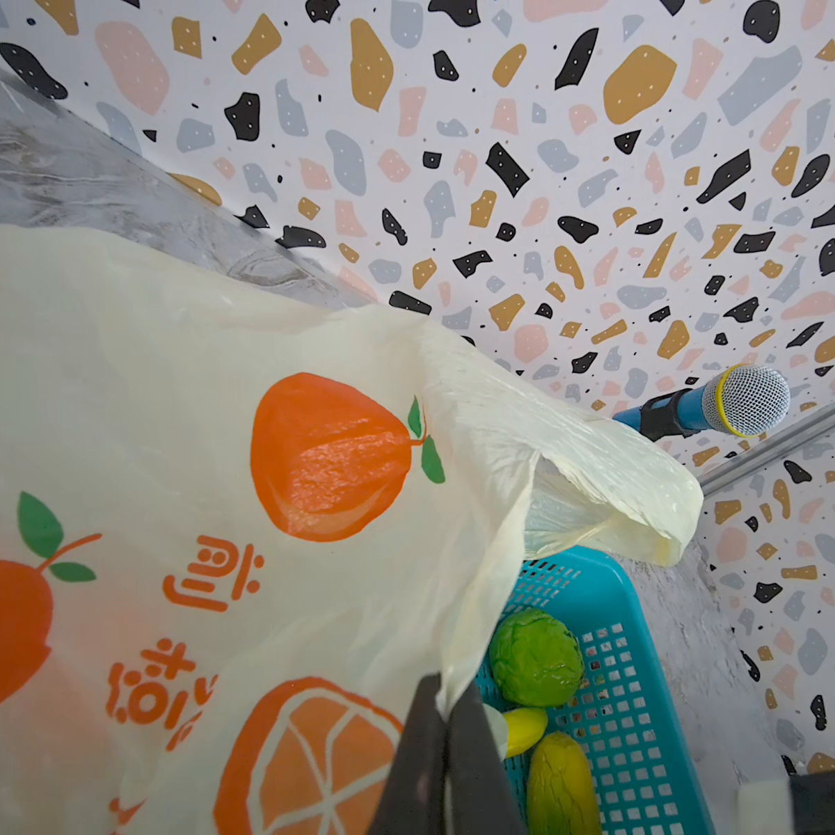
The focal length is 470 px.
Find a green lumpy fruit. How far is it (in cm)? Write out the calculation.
Position in the image: (533, 648)
Edge pixels: (493, 674), (577, 646)
Size in the image = √((577 − 493)² + (674 − 646)²) = 89 px
Physical size ≈ 6.9 cm
Depth = focal length × physical size / size in the image = 470 × 6.9 / 89 = 36.4 cm
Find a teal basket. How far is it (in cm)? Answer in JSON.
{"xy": [621, 720], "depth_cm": 36.1}
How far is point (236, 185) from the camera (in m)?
0.488
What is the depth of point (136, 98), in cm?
42.9
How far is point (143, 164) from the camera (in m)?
0.448
